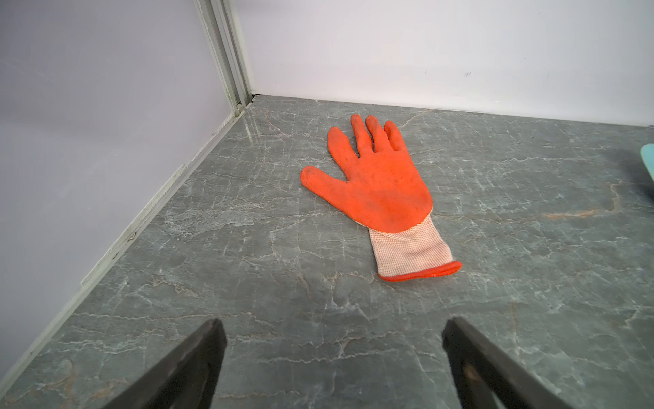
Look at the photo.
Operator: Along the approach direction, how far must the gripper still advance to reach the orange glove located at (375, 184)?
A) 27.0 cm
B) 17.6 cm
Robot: B) 17.6 cm
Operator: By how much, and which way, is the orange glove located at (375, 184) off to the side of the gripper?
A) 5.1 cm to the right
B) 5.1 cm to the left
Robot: A) 5.1 cm to the right
